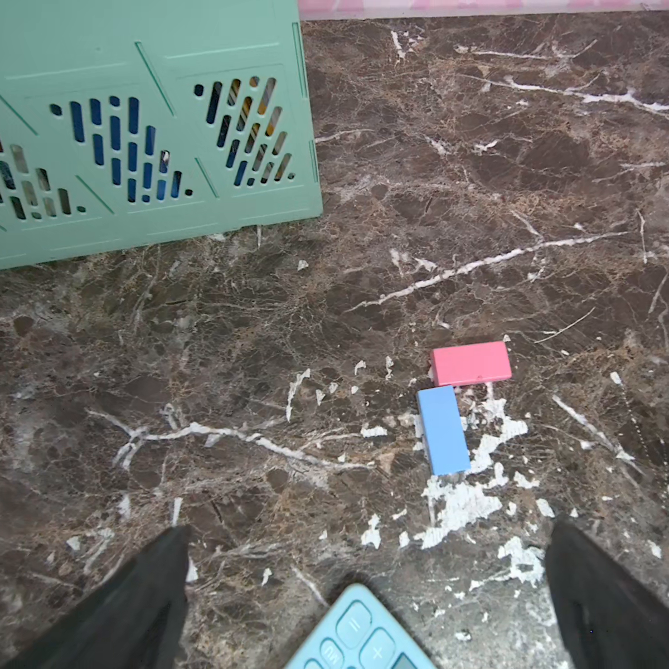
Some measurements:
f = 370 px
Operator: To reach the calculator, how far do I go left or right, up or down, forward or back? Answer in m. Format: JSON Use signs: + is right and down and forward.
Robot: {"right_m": -0.008, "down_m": 0.192, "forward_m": 0.073}
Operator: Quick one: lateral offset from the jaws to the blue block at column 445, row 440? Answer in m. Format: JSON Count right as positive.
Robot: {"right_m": 0.058}
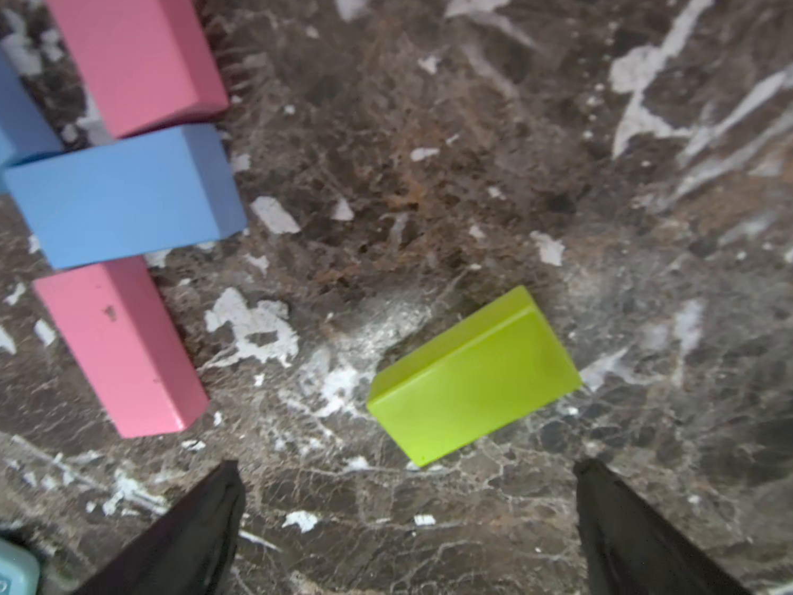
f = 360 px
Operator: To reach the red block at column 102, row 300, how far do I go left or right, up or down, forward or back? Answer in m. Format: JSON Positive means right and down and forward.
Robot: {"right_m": -0.097, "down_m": -0.032, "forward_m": 0.034}
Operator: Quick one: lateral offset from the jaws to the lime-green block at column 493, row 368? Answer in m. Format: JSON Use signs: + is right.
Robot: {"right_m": 0.024}
